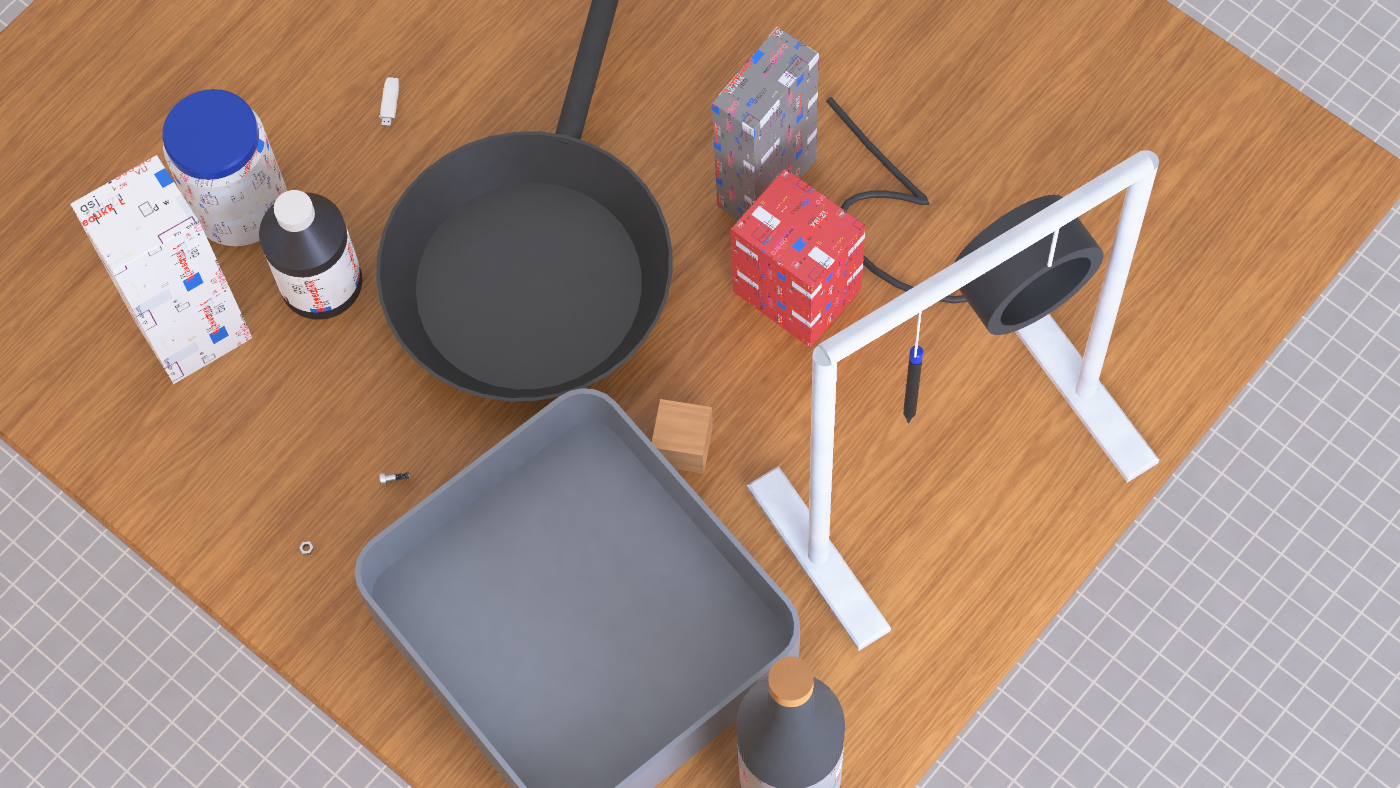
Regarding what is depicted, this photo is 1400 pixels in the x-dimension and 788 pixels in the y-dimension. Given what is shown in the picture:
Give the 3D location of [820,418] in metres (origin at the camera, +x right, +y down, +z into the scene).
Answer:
(0.082, 0.017, 1.863)

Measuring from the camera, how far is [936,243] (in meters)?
2.266

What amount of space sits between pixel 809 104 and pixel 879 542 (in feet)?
1.155

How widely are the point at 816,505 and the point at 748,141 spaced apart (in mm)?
300

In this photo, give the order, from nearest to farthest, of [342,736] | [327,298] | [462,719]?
[462,719], [327,298], [342,736]

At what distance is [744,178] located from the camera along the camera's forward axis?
7.202 feet

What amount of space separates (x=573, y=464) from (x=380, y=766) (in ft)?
3.037

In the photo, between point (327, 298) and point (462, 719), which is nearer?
point (462, 719)

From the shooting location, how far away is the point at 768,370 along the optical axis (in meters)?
2.228

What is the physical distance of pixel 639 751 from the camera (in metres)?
2.109

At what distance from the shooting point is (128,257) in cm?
203.8

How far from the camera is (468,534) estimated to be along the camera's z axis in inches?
85.80

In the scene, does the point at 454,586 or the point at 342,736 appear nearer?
the point at 454,586

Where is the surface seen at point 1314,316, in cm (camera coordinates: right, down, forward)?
(71.2, -9.0, 318.6)

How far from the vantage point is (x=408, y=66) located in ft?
7.684

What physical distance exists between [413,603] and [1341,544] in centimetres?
132.0

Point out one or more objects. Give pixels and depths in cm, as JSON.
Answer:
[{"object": "plug", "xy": [389, 101], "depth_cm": 232.3}, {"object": "bolt", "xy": [392, 478], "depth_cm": 219.3}]

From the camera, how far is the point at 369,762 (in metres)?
3.020
